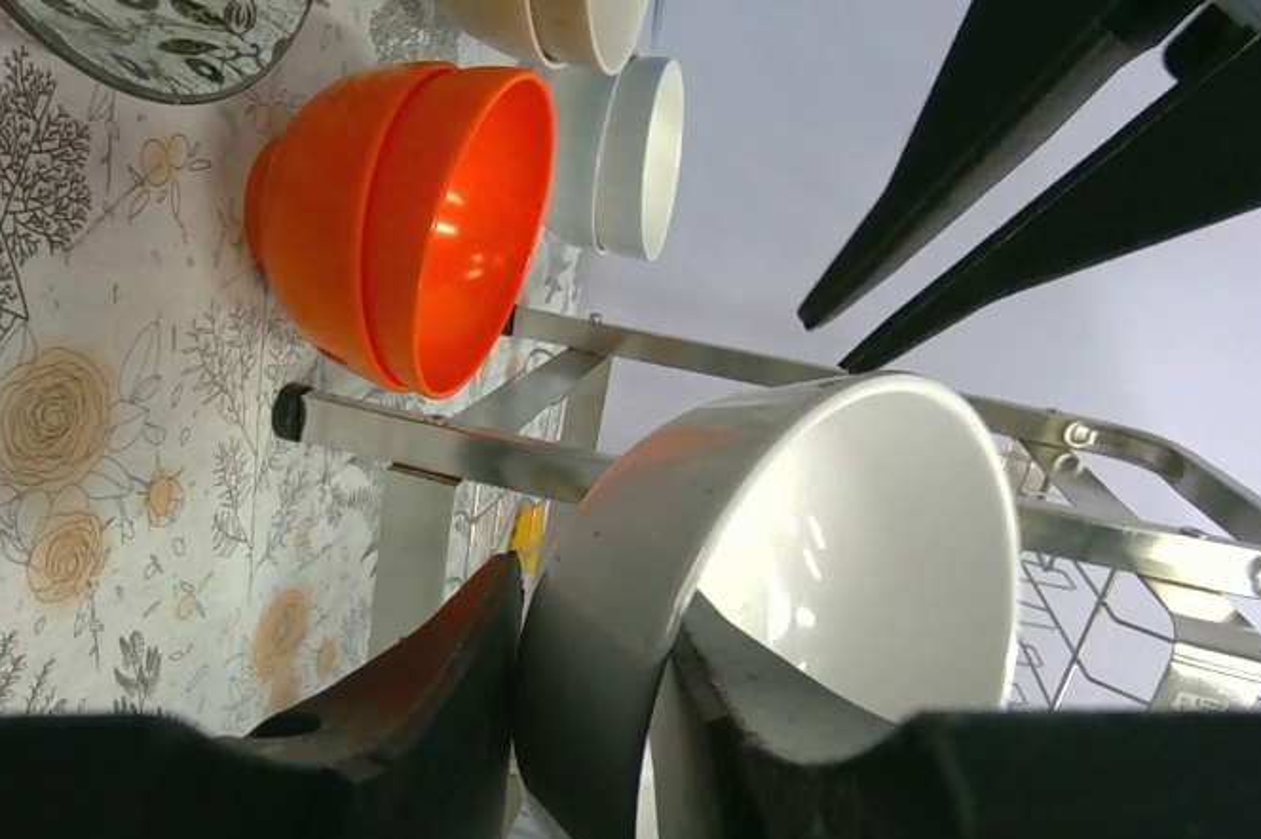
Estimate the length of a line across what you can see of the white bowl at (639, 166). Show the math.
Actual size ≈ 10.9 cm
Edge pixels: (627, 254), (655, 57)
Size in the image = √((655 − 627)² + (254 − 57)²) = 199 px
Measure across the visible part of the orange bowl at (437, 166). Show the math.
Actual size ≈ 9.9 cm
Edge pixels: (410, 388), (490, 67)
Size in the image = √((490 − 410)² + (388 − 67)²) = 331 px
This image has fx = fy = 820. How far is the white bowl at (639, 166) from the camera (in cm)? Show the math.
Depth = focal length × actual size / size in the image = 820 × 10.9 / 199 = 44.9 cm
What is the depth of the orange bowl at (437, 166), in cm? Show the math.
Depth = focal length × actual size / size in the image = 820 × 9.9 / 331 = 24.5 cm
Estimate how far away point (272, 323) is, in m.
0.304
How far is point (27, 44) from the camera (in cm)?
18.6
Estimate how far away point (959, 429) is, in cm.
14.4
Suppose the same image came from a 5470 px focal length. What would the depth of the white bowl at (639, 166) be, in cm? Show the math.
Depth = focal length × actual size / size in the image = 5470 × 10.9 / 199 = 299.6 cm
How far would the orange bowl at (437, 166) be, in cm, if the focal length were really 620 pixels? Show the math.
Depth = focal length × actual size / size in the image = 620 × 9.9 / 331 = 18.5 cm
